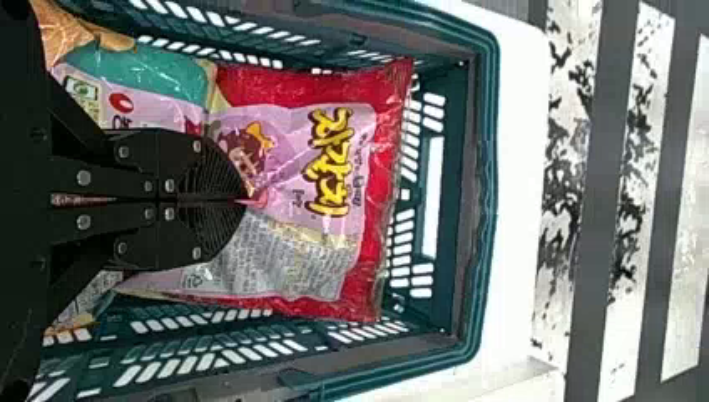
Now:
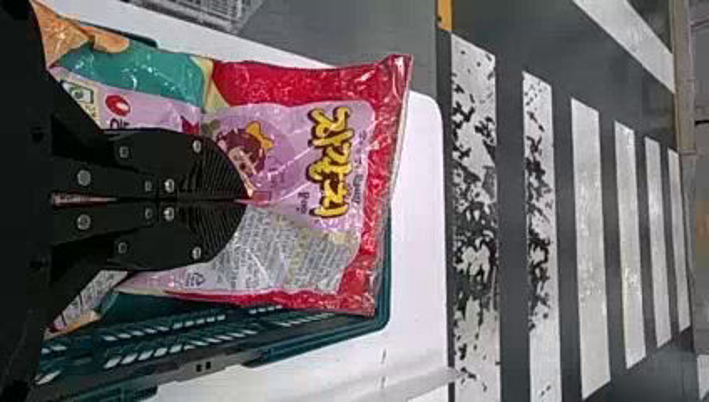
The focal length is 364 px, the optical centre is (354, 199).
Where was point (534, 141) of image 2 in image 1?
[642, 90]
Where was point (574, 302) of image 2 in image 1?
[666, 278]
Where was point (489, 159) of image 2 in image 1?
[582, 112]
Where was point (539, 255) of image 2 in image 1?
[630, 224]
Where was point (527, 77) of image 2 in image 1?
[644, 10]
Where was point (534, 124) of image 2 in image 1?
[645, 70]
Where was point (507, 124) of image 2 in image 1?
[610, 70]
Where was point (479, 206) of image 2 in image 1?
[563, 166]
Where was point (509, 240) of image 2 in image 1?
[596, 205]
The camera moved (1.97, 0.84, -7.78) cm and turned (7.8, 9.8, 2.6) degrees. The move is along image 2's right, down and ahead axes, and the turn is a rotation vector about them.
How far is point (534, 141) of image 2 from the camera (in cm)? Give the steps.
Same point in image 1: (642, 90)
Lens distortion: small
With the camera's turn undone = (642, 90) rotated by (-7.8, -9.8, -2.6) degrees = (542, 141)
Parallax in x = 542 − 534 = 8 px, too small to triangulate
Depth by eye ≈ 237.3 cm
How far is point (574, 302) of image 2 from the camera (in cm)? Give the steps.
Same point in image 1: (666, 278)
Lens distortion: small
With the camera's turn undone = (666, 278) rotated by (-7.8, -9.8, -2.6) degrees = (583, 307)
Parallax in x = 583 − 574 = 9 px, too small to triangulate
Depth by eye ≈ 260.3 cm
